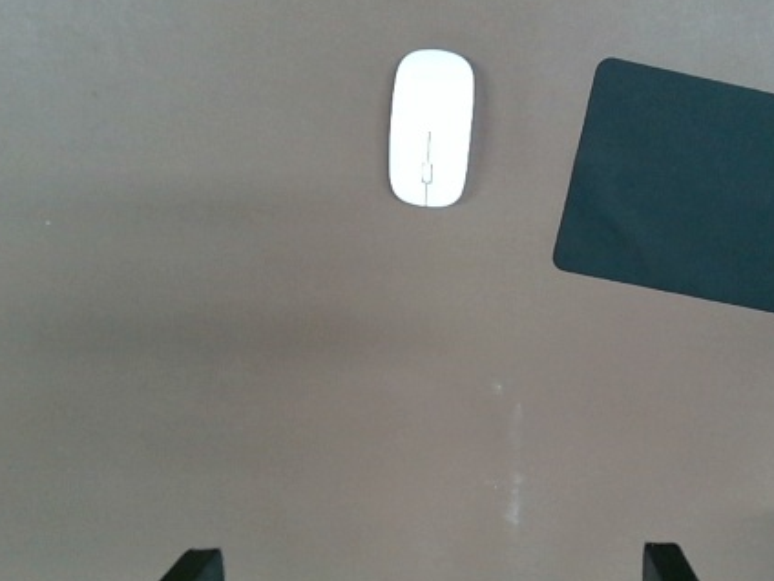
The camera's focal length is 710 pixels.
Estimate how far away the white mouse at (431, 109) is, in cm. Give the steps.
True size ≈ 11.1 cm
Edges: (425, 205), (436, 50)
Size in the image = √((436 − 425)² + (205 − 50)²) = 155 px
Distance = focal length × true size / size in the image = 710 × 11.1 / 155 = 50.8 cm
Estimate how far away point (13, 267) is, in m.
0.557
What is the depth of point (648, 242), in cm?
55.0
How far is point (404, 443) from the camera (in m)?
0.601
